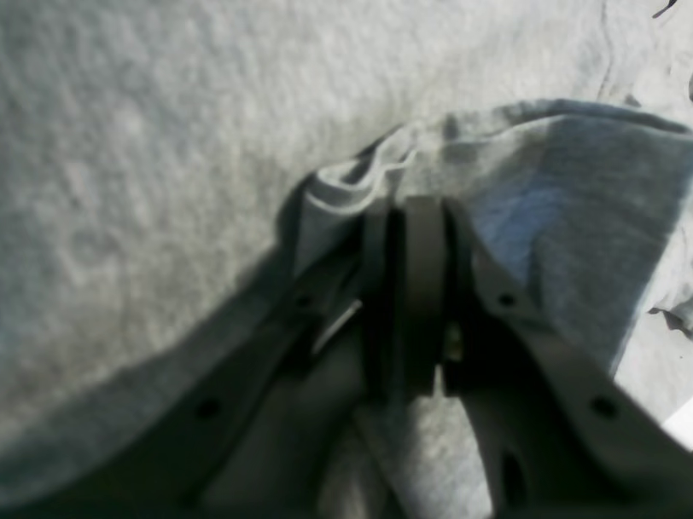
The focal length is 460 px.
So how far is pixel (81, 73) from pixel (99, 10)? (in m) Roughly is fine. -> Approximately 0.01 meters.
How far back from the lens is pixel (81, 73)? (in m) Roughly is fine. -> Approximately 0.08 meters.
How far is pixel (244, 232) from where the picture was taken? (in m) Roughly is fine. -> Approximately 0.10 meters.
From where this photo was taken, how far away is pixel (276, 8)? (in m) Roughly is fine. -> Approximately 0.10 meters.
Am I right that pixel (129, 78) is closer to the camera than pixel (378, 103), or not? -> Yes.
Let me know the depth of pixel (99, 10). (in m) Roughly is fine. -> Approximately 0.08 meters.
